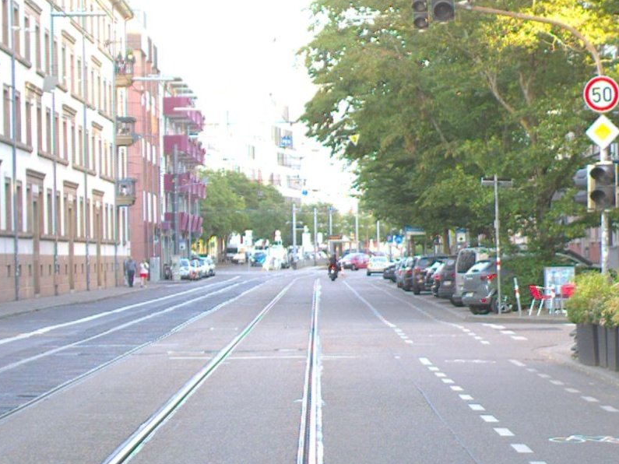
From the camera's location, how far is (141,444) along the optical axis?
22.0 m

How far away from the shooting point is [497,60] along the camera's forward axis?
67.5 metres

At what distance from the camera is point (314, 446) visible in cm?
2155

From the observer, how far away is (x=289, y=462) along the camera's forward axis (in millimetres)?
19921

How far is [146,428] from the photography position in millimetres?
24152

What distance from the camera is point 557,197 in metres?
67.3

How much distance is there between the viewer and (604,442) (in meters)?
22.2
